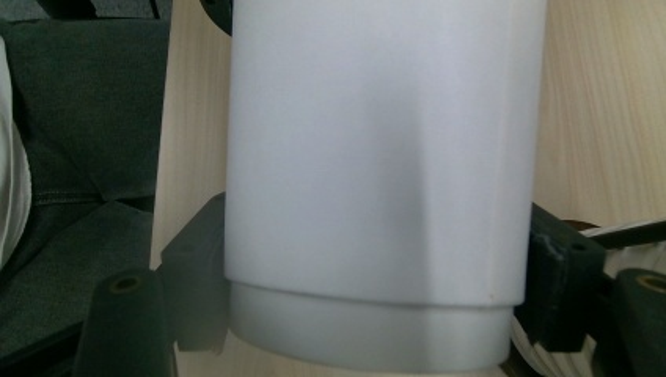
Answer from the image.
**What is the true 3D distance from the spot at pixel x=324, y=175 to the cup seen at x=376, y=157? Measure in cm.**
1.0cm

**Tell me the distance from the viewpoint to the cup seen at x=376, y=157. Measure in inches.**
2.5in

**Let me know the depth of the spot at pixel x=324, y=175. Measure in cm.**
6.5cm

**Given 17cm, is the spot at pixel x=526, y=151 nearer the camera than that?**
Yep

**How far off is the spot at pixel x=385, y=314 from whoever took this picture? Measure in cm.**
6.4cm

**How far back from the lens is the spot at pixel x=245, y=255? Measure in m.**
0.072m

